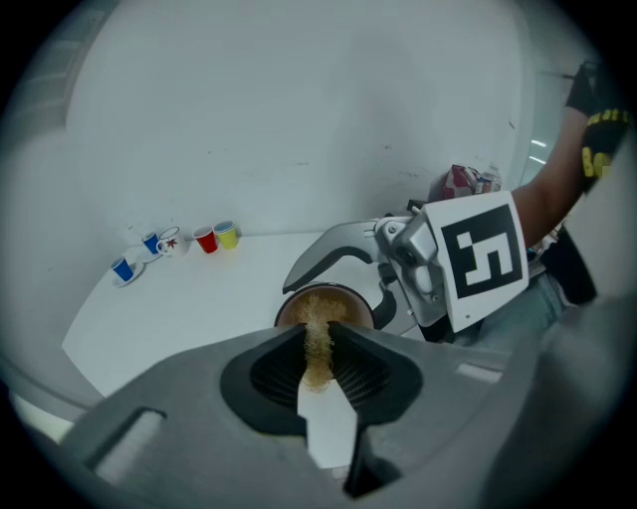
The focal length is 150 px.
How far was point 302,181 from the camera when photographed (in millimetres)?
453

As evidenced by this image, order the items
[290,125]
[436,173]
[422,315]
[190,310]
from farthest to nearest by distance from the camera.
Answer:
1. [436,173]
2. [290,125]
3. [190,310]
4. [422,315]

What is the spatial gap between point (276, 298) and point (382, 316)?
282 millimetres

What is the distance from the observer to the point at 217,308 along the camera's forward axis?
1.051ft

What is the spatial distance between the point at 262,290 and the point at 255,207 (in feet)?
0.969

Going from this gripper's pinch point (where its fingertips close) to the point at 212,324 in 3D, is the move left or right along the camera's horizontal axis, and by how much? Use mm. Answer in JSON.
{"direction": "left", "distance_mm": 251}

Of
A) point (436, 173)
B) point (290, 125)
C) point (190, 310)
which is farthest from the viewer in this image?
point (436, 173)

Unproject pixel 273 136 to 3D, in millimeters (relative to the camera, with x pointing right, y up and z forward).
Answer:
(-127, 335, 360)

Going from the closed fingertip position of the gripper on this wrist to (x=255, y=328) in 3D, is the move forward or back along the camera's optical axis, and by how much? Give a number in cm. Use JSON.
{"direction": "forward", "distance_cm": 18.3}

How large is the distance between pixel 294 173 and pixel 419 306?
1.535 ft

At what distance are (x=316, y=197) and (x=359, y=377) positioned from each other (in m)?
0.495

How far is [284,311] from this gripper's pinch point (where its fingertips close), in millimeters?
35

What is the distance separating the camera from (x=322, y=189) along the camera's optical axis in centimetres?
47.5

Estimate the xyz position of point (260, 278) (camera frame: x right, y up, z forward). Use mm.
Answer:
(-157, -73, 397)

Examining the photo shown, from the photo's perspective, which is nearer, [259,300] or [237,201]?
[259,300]

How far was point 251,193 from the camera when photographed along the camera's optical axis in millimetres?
459

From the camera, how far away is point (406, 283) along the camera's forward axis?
0.113 metres

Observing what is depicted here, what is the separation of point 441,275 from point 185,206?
71.4cm

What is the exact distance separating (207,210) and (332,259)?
0.563 metres

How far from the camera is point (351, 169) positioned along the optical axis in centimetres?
44.0

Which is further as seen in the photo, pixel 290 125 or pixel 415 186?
pixel 415 186

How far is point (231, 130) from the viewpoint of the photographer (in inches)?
13.00

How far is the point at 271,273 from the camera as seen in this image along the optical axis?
411 millimetres

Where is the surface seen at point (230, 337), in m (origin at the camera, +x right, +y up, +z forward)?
(-0.187, -0.184, 0.273)

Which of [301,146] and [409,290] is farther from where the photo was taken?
[301,146]

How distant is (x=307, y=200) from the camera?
0.494 metres

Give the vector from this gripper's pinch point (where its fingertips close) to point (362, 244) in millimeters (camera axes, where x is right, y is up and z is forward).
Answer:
(30, 61, 13)
